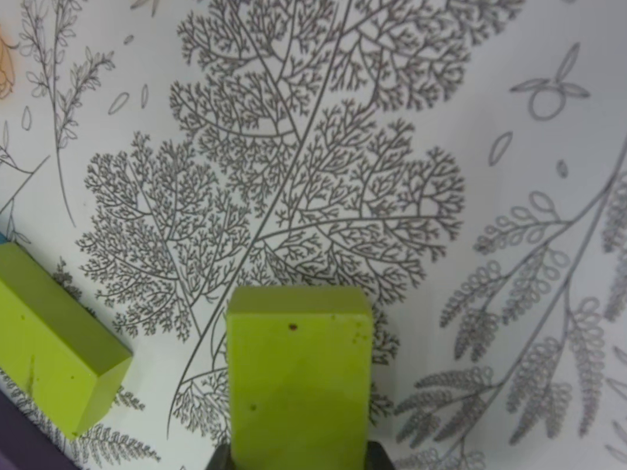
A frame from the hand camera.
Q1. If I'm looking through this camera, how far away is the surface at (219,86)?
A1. I'd say 10.1 cm.

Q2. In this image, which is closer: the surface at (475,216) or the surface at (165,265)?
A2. It looks like the surface at (475,216) is nearer.

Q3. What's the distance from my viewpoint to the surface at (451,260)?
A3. It's about 9.0 cm away.

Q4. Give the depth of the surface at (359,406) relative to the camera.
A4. Depth: 8.5 cm.

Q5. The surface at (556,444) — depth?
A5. Depth: 9.0 cm.

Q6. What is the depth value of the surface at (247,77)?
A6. Estimated at 9.8 cm.

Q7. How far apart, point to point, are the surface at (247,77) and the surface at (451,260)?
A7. My estimate is 6.4 cm.

